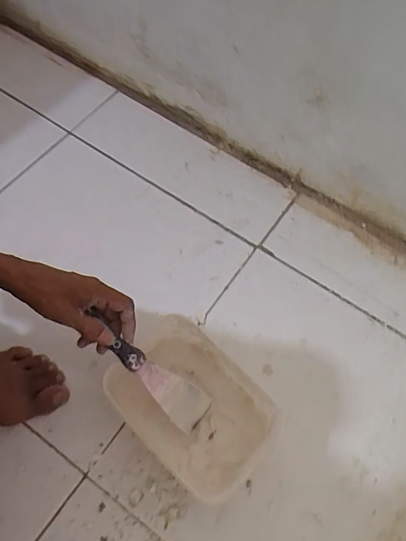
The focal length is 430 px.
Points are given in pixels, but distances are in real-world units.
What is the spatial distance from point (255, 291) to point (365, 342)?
0.566 feet

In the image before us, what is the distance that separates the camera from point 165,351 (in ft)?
1.920

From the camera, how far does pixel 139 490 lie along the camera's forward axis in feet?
1.702

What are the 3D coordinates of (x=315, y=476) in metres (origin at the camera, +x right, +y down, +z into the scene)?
(0.141, 0.257, 0.535)

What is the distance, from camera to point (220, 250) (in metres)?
0.684

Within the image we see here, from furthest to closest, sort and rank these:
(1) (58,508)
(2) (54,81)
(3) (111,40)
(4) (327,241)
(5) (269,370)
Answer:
(2) (54,81)
(3) (111,40)
(4) (327,241)
(5) (269,370)
(1) (58,508)

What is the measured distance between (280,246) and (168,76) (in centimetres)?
37.1

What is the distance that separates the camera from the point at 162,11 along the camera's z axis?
2.285 ft

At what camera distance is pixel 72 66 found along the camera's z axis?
897 millimetres

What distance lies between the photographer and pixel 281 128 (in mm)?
706

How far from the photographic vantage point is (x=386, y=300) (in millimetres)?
644

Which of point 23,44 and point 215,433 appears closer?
point 215,433

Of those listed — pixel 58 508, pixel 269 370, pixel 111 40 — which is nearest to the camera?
pixel 58 508

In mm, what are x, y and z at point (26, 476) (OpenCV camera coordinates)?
(-216, 252, 524)

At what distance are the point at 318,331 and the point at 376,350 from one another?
84mm

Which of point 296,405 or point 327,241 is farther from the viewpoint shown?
point 327,241

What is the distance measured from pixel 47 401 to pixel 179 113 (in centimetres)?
56.1

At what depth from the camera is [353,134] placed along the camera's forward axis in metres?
0.614

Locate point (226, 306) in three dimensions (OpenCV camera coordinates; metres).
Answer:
(0.036, 0.054, 0.640)

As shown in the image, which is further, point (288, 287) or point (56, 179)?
point (56, 179)

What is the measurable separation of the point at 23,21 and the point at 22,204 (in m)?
0.452

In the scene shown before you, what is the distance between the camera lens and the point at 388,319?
2.079ft

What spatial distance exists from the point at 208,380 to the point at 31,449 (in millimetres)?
239
